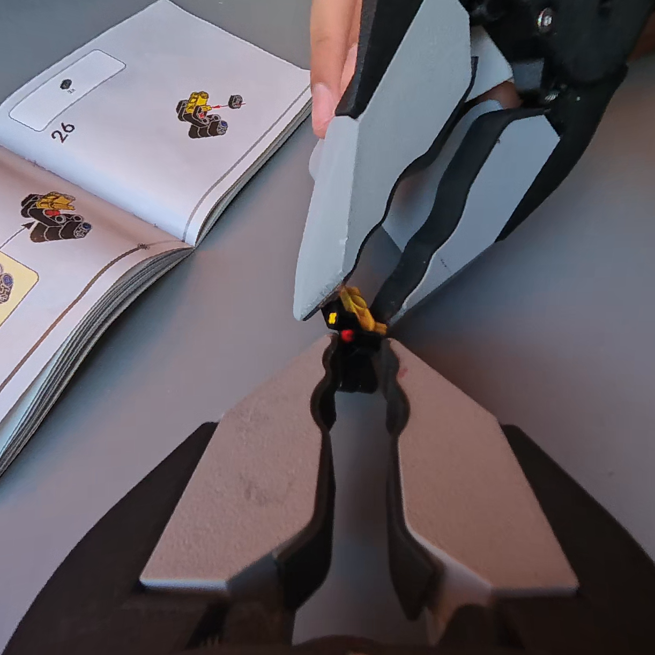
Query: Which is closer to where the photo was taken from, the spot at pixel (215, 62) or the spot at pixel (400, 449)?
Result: spot at pixel (400, 449)
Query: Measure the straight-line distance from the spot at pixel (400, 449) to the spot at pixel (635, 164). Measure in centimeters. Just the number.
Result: 23.9
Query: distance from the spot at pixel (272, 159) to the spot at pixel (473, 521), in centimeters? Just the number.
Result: 19.0
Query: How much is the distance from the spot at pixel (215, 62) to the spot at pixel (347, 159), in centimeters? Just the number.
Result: 14.4
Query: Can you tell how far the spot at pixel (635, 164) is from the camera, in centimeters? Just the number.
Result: 23.2
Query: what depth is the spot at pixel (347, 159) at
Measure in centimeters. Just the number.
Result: 13.3
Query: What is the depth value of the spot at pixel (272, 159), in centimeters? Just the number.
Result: 21.6
